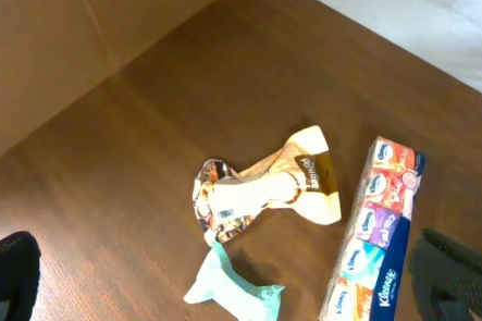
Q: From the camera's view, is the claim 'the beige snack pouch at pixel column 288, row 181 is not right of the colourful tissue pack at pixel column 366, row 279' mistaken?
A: no
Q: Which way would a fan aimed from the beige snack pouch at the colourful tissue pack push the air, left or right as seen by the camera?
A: right
